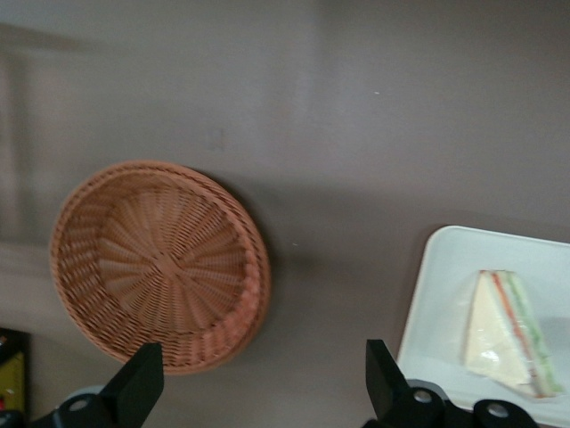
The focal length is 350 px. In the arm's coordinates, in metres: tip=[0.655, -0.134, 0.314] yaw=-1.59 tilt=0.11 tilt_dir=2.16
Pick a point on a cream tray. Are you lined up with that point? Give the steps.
Cream tray: at (444, 294)
Where the gripper would land: (298, 205)
Offset right in the image ~ 0.201 m
Offset up in the image ~ -0.121 m
Image right, in the arm's axes = (cos(yaw), sin(yaw)) = (cos(-1.59), sin(-1.59)) = (-0.019, -1.000)
Image up, in the arm's axes = (-sin(yaw), cos(yaw)) = (1.000, -0.019)
Move = offset right * image right + offset up * image up = 0.201 * (-0.019, -1.000) + (-0.121) * (1.000, -0.019) = (-0.125, -0.199) m
New position = tip + move = (0.655, -0.134) + (-0.125, -0.199) = (0.530, -0.333) m
Distance to move = sqrt((-0.125)**2 + (-0.199)**2) = 0.235 m
Lined up (within 0.02 m)? 0.235 >= 0.02, so no
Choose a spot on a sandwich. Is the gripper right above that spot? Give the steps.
Sandwich: at (511, 332)
Where the gripper would land: (298, 205)
Offset right in the image ~ 0.257 m
Offset up in the image ~ -0.136 m
Image right, in the arm's axes = (cos(yaw), sin(yaw)) = (cos(-1.59), sin(-1.59)) = (-0.019, -1.000)
Image up, in the arm's axes = (-sin(yaw), cos(yaw)) = (1.000, -0.019)
Move = offset right * image right + offset up * image up = 0.257 * (-0.019, -1.000) + (-0.136) * (1.000, -0.019) = (-0.141, -0.254) m
New position = tip + move = (0.655, -0.134) + (-0.141, -0.254) = (0.514, -0.388) m
Distance to move = sqrt((-0.141)**2 + (-0.254)**2) = 0.291 m
Lined up (within 0.02 m)? 0.291 >= 0.02, so no
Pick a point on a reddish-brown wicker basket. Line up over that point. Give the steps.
Reddish-brown wicker basket: at (157, 264)
Where the gripper would land: (298, 205)
Offset right in the image ~ -0.196 m
Offset up in the image ~ -0.082 m
Image right, in the arm's axes = (cos(yaw), sin(yaw)) = (cos(-1.59), sin(-1.59)) = (-0.019, -1.000)
Image up, in the arm's axes = (-sin(yaw), cos(yaw)) = (1.000, -0.019)
Move = offset right * image right + offset up * image up = -0.196 * (-0.019, -1.000) + (-0.082) * (1.000, -0.019) = (-0.078, 0.198) m
New position = tip + move = (0.655, -0.134) + (-0.078, 0.198) = (0.577, 0.064) m
Distance to move = sqrt((-0.078)**2 + 0.198**2) = 0.213 m
Lined up already (within 0.02 m)? 0.213 >= 0.02, so no
